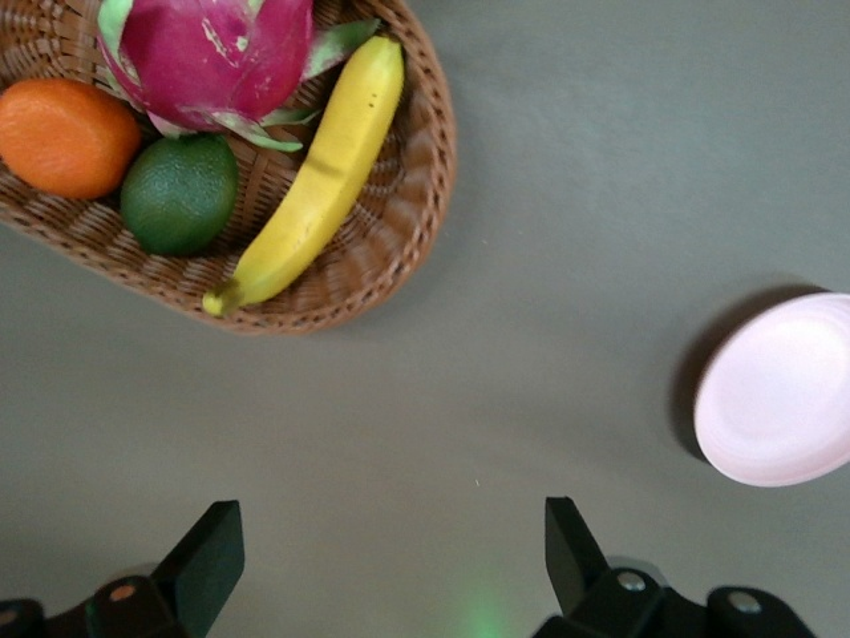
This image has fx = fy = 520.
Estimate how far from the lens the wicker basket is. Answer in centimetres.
Somewhere near 34.3 cm.

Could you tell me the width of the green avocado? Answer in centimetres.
It measures about 6.9 cm.

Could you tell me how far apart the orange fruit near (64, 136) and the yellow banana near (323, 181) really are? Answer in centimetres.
It's about 14.6 cm.

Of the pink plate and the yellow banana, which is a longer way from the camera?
The pink plate is further away.

